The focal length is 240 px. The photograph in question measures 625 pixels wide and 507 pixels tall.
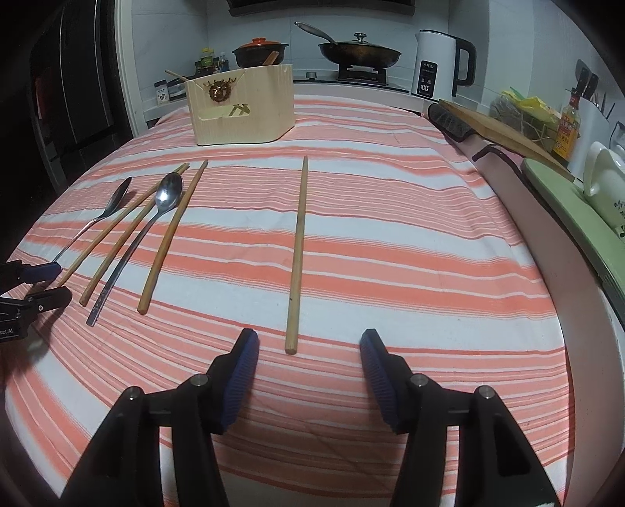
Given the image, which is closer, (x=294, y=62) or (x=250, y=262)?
(x=250, y=262)

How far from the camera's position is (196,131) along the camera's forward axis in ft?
1.047

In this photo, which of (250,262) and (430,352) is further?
(250,262)

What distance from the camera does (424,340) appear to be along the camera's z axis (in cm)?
11.8

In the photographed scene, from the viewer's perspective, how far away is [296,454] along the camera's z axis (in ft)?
0.270

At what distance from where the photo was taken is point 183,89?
692 millimetres

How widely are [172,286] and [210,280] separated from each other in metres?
0.029

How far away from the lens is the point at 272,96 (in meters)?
0.273

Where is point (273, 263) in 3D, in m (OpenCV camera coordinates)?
(-0.023, -0.004, 0.159)

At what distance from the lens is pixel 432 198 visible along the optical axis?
21.1 centimetres

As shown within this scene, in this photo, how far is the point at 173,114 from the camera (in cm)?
59.0

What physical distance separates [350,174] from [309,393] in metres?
0.215

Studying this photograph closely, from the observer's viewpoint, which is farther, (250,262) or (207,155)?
(207,155)

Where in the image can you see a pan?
(359,51)

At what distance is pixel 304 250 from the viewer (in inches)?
6.55

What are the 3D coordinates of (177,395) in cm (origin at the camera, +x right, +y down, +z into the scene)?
(-4.5, 4.4, 6.5)

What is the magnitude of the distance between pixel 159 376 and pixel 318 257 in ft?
0.410

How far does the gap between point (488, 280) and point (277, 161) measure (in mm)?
249

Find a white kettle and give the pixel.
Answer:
[441, 66]
